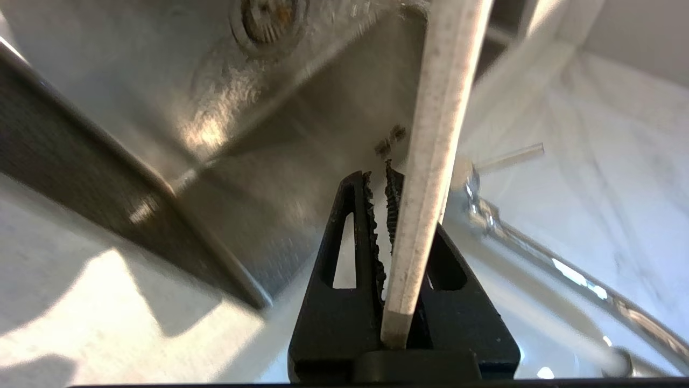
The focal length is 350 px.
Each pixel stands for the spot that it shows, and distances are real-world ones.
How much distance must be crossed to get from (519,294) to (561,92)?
0.356 meters

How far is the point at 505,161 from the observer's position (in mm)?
518

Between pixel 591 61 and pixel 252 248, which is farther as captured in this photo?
pixel 591 61

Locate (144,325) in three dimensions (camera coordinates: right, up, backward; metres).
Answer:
(-0.119, -0.078, -0.206)

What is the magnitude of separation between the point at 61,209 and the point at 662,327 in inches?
18.41

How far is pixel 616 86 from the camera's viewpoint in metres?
0.566

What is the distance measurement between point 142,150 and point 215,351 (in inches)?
8.95

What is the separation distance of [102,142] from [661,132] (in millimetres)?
739

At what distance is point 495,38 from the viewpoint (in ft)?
1.650

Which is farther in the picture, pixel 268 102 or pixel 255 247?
pixel 268 102

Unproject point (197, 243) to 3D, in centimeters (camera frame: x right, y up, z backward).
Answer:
(-15.9, -5.2, -37.5)

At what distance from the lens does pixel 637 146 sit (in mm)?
507

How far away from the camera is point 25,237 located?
0.424 ft

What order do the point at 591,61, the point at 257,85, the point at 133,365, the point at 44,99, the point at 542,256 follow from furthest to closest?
1. the point at 591,61
2. the point at 257,85
3. the point at 542,256
4. the point at 44,99
5. the point at 133,365

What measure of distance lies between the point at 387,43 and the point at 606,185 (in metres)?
0.375

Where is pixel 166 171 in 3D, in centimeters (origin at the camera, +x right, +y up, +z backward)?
(-21.2, 2.9, -41.2)

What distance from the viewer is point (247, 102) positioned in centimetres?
45.0

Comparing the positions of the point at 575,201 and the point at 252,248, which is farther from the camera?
the point at 575,201

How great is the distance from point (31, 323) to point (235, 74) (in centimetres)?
33.5

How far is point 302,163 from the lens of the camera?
0.442m

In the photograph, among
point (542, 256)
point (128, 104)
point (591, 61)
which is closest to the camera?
point (128, 104)

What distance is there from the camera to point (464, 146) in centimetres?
53.2

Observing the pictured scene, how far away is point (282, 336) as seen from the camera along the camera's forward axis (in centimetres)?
39.6
